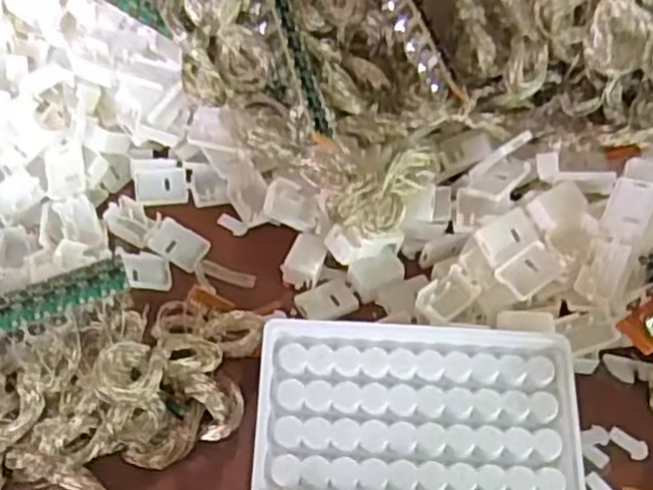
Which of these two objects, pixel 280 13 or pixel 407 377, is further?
pixel 280 13

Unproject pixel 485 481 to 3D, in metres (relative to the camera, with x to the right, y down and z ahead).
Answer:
(0.063, 0.094, 0.284)

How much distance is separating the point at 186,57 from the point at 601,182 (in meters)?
0.199

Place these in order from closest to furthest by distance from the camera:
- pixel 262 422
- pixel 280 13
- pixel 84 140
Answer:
pixel 262 422
pixel 280 13
pixel 84 140

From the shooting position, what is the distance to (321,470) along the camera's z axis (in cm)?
28.4

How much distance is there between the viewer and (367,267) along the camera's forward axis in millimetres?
364

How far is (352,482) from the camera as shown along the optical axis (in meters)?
0.283

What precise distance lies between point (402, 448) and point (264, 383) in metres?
0.062

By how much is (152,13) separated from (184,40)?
0.022 meters

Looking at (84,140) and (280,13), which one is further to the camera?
(84,140)

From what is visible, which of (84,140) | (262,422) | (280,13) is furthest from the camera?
(84,140)

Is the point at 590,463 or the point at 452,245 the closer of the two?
the point at 590,463

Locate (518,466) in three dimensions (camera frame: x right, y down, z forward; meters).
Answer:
(0.077, 0.089, 0.289)

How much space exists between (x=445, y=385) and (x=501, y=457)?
0.037 metres

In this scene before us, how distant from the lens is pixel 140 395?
0.947ft

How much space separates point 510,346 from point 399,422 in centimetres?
6.0

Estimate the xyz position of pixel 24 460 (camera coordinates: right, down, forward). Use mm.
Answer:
(-123, 88, 288)

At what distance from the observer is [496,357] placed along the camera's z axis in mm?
311

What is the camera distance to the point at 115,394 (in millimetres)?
285

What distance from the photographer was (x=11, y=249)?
14.73 inches

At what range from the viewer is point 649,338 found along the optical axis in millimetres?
309

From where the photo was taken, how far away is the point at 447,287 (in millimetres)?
343

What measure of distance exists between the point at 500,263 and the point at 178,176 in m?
0.177
